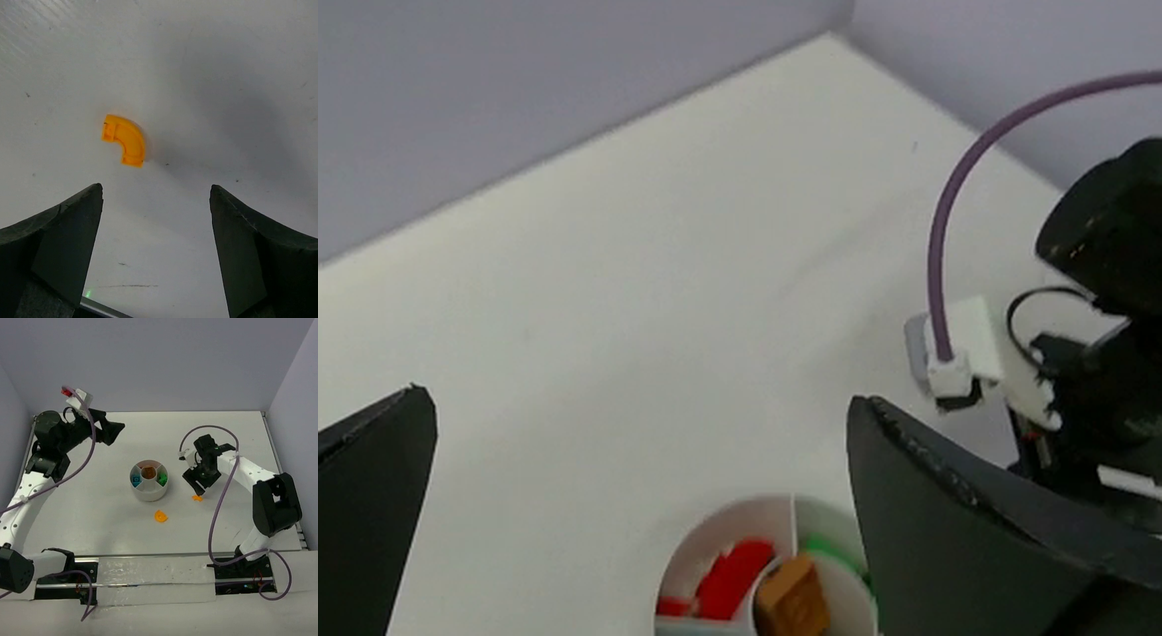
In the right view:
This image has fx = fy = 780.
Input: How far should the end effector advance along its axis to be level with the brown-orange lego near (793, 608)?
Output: 4.8 cm.
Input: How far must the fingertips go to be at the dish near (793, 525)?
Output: 29.6 cm.
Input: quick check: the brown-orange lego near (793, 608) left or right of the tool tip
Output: Right.
